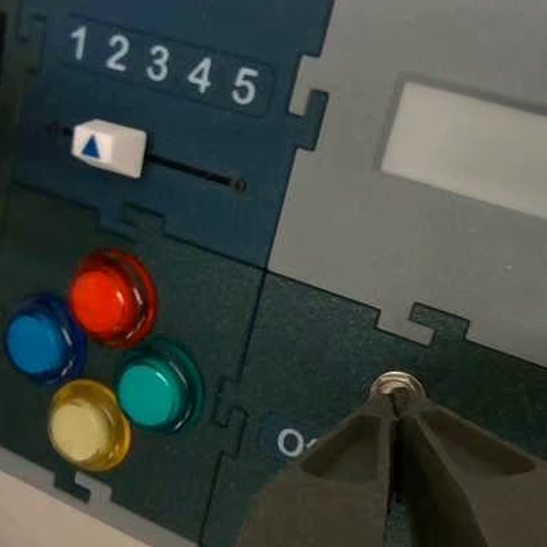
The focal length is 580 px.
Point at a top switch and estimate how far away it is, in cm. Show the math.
Location: (107, 143)
Edge pixels: (73, 137), (142, 155)
Size in pixels = √((142 - 73)² + (155 - 137)²) = 71 px
Actual size ≈ 2.0 cm
Distance from the camera = focal length · actual size / size in pixels = 580 · 2.0 / 71 = 16.3 cm
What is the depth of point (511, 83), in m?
0.15
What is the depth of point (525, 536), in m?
0.07
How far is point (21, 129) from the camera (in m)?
0.20
